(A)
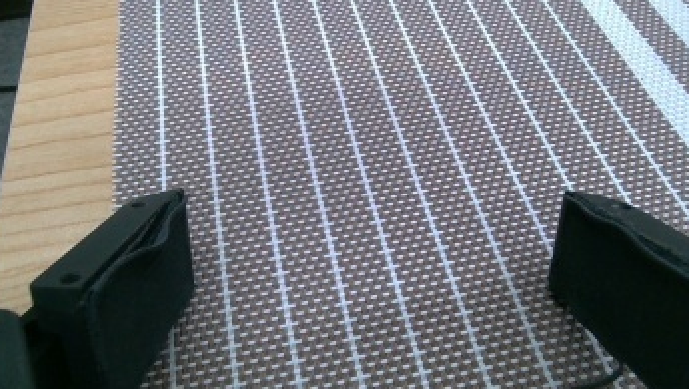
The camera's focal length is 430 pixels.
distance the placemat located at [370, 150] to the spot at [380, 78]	2.6 centimetres
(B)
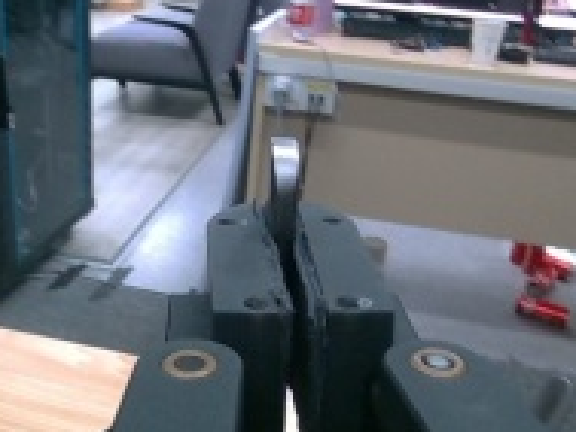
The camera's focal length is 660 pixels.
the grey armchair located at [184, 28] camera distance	325.8 centimetres
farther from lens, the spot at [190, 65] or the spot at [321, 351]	The spot at [190, 65]
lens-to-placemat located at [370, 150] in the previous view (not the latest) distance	11.6 centimetres
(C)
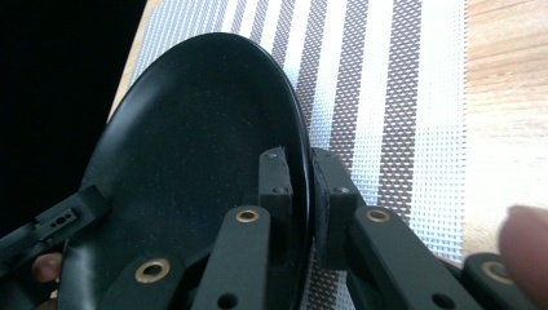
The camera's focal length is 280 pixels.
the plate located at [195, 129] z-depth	17.7 centimetres
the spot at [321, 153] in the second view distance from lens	165.6 centimetres
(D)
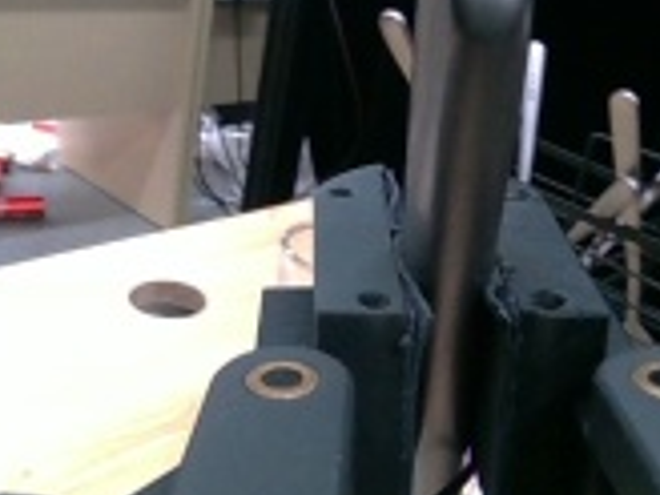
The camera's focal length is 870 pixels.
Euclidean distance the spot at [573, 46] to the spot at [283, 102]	57.4 centimetres
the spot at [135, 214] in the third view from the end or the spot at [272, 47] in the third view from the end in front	The spot at [272, 47] in the third view from the end
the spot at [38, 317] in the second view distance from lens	171.5 centimetres
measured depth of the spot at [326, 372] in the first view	9.1 centimetres
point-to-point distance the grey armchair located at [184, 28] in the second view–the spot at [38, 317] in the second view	196.5 centimetres
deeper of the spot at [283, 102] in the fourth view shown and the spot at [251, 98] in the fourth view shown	The spot at [251, 98] in the fourth view shown
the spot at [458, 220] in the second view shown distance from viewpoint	167.7 centimetres
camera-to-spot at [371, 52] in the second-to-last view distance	12.0 centimetres
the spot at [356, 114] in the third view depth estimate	11.6 centimetres
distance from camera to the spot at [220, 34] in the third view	15.1 centimetres
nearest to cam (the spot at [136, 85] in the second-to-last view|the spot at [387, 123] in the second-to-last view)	The spot at [387, 123] in the second-to-last view
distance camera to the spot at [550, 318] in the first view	9.7 centimetres
